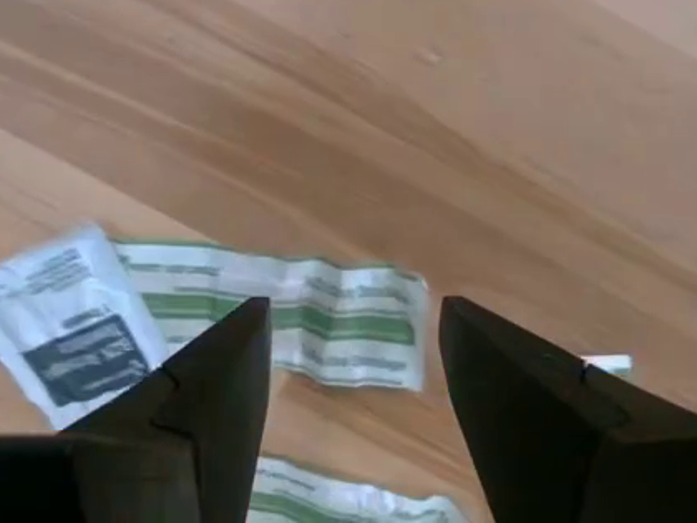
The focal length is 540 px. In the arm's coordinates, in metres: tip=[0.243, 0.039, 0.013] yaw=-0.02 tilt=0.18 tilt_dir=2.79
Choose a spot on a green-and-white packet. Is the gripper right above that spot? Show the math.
Green-and-white packet: at (347, 309)
Where the gripper would land: (370, 266)
Offset right in the image ≈ -0.005 m
Offset up in the image ≈ -0.012 m
Image right, in the arm's axes = (cos(yaw), sin(yaw)) = (cos(-0.02), sin(-0.02)) = (1.000, -0.020)
Image up, in the arm's axes = (-sin(yaw), cos(yaw)) = (0.020, 1.000)
Move = offset right × image right + offset up × image up = -0.005 × (1.000, -0.020) + (-0.012) × (0.020, 1.000) = (-0.005, -0.012) m
Goal = tip + move = (0.243, 0.039) + (-0.005, -0.012) = (0.238, 0.027) m
Length of the move = √((-0.005)² + (-0.012)²) = 0.013 m
Lined up (within 0.02 m)? 0.013 < 0.02, so yes
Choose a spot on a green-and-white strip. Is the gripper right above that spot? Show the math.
Green-and-white strip: at (299, 497)
Where the gripper would land: (370, 266)
Offset right in the image ≈ -0.018 m
Offset up in the image ≈ -0.072 m
Image right, in the arm's axes = (cos(yaw), sin(yaw)) = (cos(-0.02), sin(-0.02)) = (1.000, -0.020)
Image up, in the arm's axes = (-sin(yaw), cos(yaw)) = (0.020, 1.000)
Move = offset right × image right + offset up × image up = -0.018 × (1.000, -0.020) + (-0.072) × (0.020, 1.000) = (-0.019, -0.072) m
Goal = tip + move = (0.243, 0.039) + (-0.019, -0.072) = (0.224, -0.033) m
Length of the move = √((-0.019)² + (-0.072)²) = 0.074 m
Lined up (within 0.02 m)? 0.074 ≥ 0.02, so no
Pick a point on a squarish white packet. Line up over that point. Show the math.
Squarish white packet: at (53, 306)
Where the gripper would land: (370, 266)
Offset right in the image ≈ -0.086 m
Offset up in the image ≈ -0.015 m
Image right, in the arm's axes = (cos(yaw), sin(yaw)) = (cos(-0.02), sin(-0.02)) = (1.000, -0.020)
Image up, in the arm's axes = (-sin(yaw), cos(yaw)) = (0.020, 1.000)
Move = offset right × image right + offset up × image up = -0.086 × (1.000, -0.020) + (-0.015) × (0.020, 1.000) = (-0.086, -0.013) m
Goal = tip + move = (0.243, 0.039) + (-0.086, -0.013) = (0.157, 0.026) m
Length of the move = √((-0.086)² + (-0.013)²) = 0.087 m
Lined up to begin with (within 0.02 m)? 0.087 ≥ 0.02, so no
